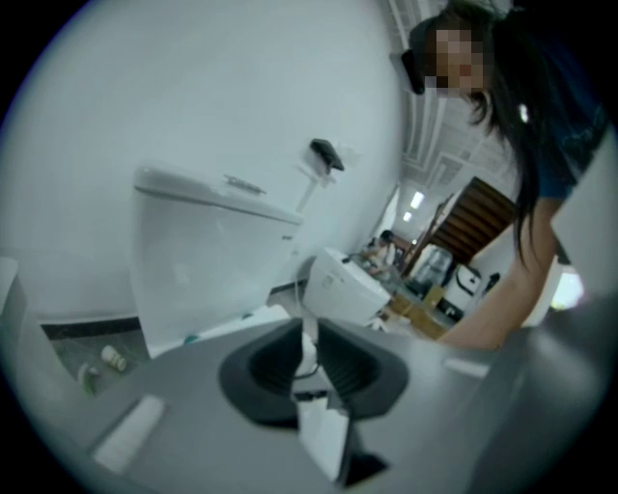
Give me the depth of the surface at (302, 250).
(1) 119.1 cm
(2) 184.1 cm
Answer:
1
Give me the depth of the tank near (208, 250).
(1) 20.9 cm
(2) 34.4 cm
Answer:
1
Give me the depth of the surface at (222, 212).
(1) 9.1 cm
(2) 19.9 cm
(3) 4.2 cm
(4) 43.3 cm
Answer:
2
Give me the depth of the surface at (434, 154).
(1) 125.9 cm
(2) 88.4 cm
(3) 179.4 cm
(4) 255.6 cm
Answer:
3
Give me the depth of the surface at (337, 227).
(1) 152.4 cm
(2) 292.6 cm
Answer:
1
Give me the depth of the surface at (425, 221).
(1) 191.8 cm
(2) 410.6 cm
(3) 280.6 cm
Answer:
2
